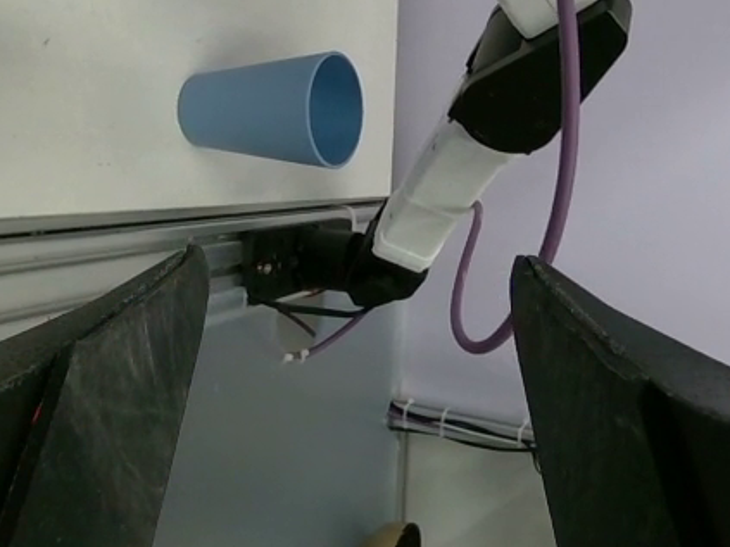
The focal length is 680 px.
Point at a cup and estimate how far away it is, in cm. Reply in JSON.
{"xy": [289, 109], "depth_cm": 47.6}
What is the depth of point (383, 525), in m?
0.94
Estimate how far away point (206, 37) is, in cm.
56.1
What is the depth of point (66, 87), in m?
0.44
